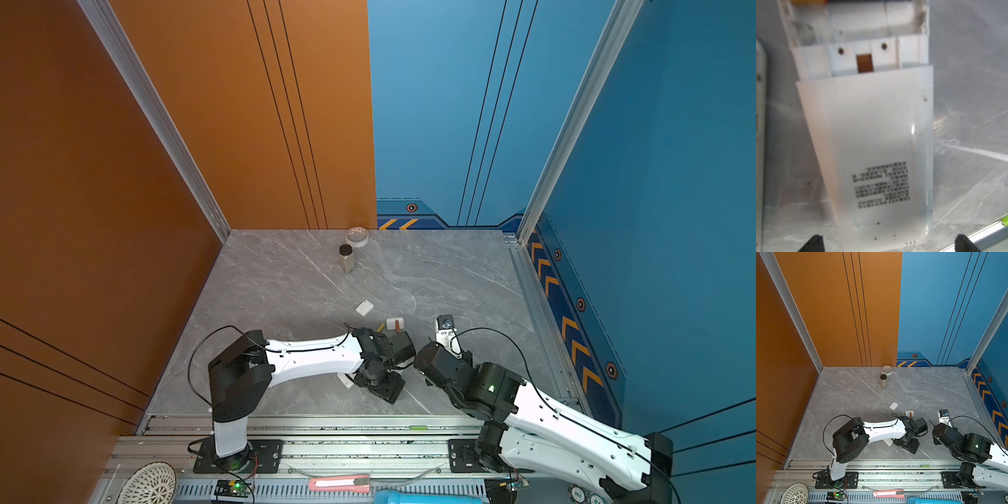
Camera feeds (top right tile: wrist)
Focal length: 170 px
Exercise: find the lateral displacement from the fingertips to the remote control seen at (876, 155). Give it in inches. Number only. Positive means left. 0.2
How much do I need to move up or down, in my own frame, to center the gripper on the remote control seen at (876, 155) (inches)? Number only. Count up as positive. 2.0
